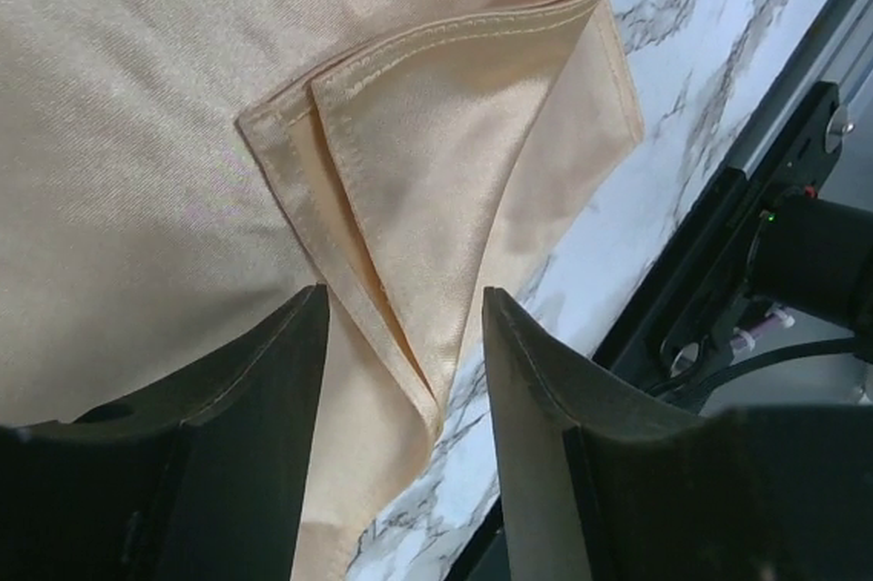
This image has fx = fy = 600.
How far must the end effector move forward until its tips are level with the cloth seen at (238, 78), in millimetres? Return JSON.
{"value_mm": 31}
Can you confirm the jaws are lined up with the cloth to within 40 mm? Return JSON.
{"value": false}
